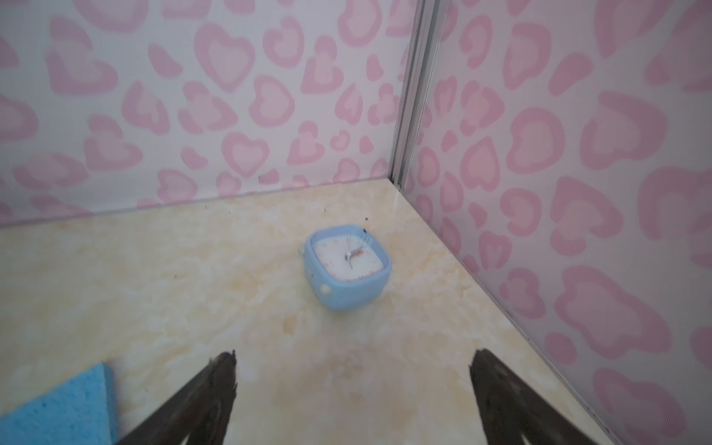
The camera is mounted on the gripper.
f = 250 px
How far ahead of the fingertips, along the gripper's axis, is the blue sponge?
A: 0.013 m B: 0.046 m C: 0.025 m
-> B: 0.046 m
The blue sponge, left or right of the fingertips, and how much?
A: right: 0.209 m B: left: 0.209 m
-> B: left: 0.209 m
